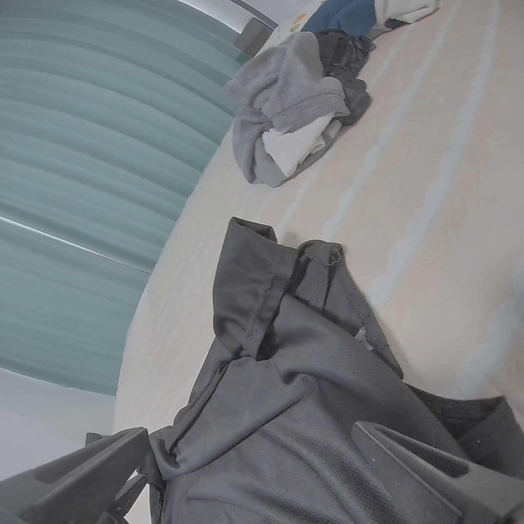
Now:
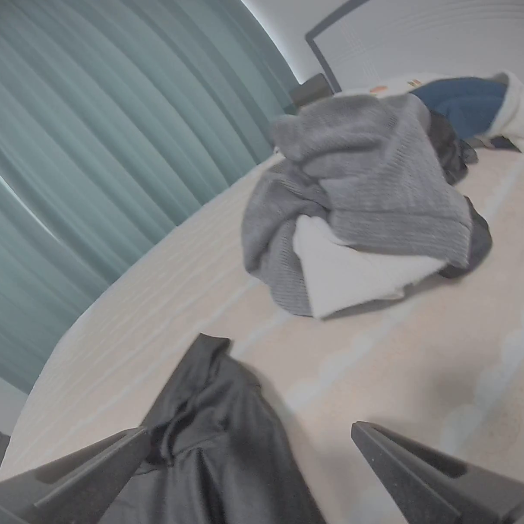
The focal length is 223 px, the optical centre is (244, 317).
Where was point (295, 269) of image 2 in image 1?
[269, 160]
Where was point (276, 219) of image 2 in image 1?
[251, 141]
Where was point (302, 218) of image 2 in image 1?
[264, 133]
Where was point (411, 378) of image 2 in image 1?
[335, 172]
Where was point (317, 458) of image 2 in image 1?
[303, 226]
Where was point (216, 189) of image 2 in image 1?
[208, 153]
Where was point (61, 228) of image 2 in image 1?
[95, 243]
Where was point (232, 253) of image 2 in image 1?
[239, 182]
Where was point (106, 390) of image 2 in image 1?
[186, 305]
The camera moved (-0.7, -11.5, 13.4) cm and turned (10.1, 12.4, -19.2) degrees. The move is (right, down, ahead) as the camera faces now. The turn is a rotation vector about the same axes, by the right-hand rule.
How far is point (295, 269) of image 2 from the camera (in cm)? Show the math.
In image 1: (269, 160)
Lens distortion: too large to triangulate
Estimated depth ≈ 17.9 cm
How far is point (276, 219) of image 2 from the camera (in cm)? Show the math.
In image 1: (251, 141)
Lens distortion: too large to triangulate
Estimated depth ≈ 20.2 cm
